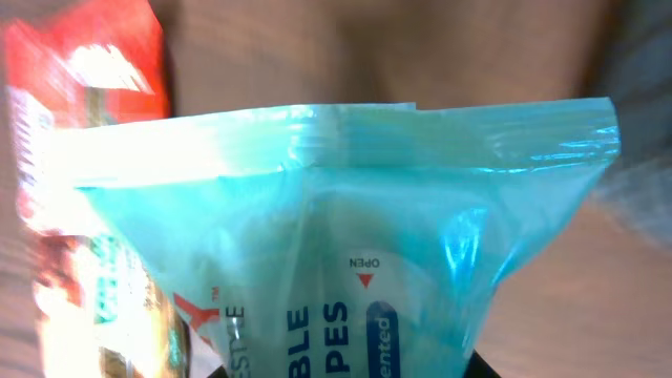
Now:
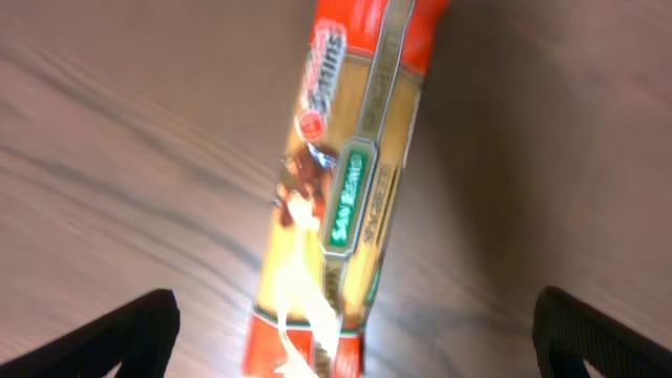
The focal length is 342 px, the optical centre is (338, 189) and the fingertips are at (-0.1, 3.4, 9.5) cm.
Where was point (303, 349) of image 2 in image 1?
out of view
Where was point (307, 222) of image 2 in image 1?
[61, 311]
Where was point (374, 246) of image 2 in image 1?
[156, 311]
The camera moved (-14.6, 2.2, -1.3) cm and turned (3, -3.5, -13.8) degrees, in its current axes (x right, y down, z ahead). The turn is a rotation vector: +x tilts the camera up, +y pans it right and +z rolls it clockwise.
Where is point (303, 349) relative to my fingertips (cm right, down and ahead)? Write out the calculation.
Match in image 1: out of view, so can't triangulate
Depth by eye ≈ 22.4 cm
Right of the camera = (x − centre x) × depth / focal length = (303 − 338) × 22.4 / 342 = -2.3 cm
Down from the camera = (y − centre y) × depth / focal length = (349 − 189) × 22.4 / 342 = 10.5 cm
Offset = (right, down, depth) − fingertips = (-2.3, 10.5, 22.4) − (-0.1, 3.4, 9.5) = (-2.2, 7.1, 12.9) cm
Between the fingers? no
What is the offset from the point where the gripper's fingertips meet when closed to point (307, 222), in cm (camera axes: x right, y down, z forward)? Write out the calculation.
Match in image 1: (61, 311)
Lens distortion: small
Without the rotation = (61, 311) rotated by (-3, 3.5, 13.8) degrees = (68, 260)
Parallax in x = 68 − 307 = -239 px
Pixels from centre = 68 − 338 = -270 px
Depth = (focal length × move right − pixels from centre × move ahead) / parallax = (342 × (-14.6) − (-270) × (-1.3)) / (-239) = (-4993.2 − 351) / (-239) = -5344.2 / (-239) = 22.4 cm
Right of the camera = (x − centre x) × depth / focal length = (307 − 338) × 22.4 / 342 = -2.0 cm
Down from the camera = (y − centre y) × depth / focal length = (222 − 189) × 22.4 / 342 = 2.2 cm
Offset = (right, down, depth) − fingertips = (-2.0, 2.2, 22.4) − (-0.1, 3.4, 9.5) = (-1.9, -1.2, 12.9) cm
Between the fingers? no
